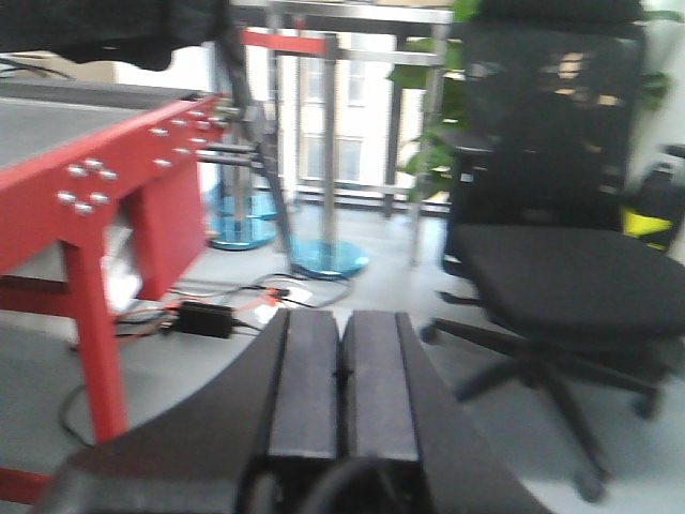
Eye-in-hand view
Please determine how far apart the red metal table at pixel (74, 160) and the spot at pixel (176, 328) are. Give it in cm. Just the number. -> 118.1
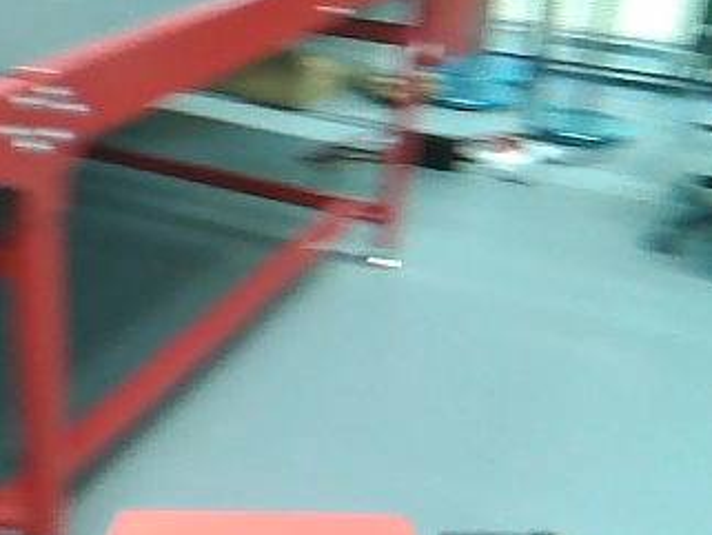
Please determine how far apart the spot at pixel (47, 456) and the spot at pixel (393, 225) are. Give it in cm. Just the number. -> 139.3
